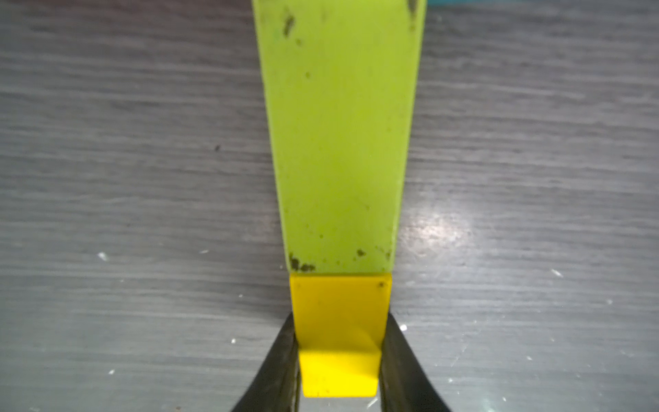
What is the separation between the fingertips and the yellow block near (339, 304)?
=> Looks like 3.2 centimetres.
